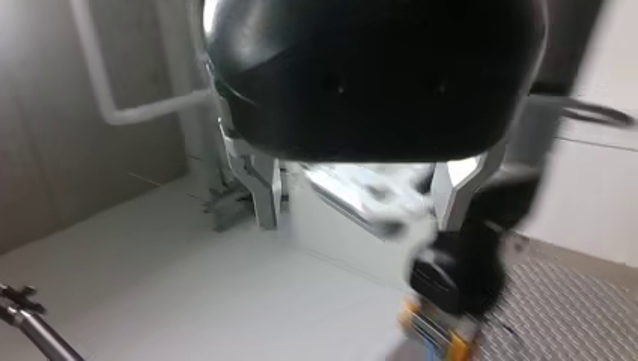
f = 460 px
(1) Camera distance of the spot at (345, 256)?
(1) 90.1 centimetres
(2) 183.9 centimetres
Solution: (2) 183.9 centimetres
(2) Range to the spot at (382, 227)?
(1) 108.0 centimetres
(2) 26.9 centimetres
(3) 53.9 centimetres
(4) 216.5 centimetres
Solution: (2) 26.9 centimetres
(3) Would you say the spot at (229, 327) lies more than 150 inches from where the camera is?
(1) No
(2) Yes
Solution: (1) No
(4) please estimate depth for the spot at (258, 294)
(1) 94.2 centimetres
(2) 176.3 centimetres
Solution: (2) 176.3 centimetres
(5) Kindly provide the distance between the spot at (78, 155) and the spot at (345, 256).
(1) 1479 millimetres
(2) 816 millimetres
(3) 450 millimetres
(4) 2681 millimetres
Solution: (1) 1479 millimetres
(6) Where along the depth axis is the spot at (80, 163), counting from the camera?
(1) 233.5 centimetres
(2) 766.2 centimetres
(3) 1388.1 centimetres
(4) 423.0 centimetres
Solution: (1) 233.5 centimetres
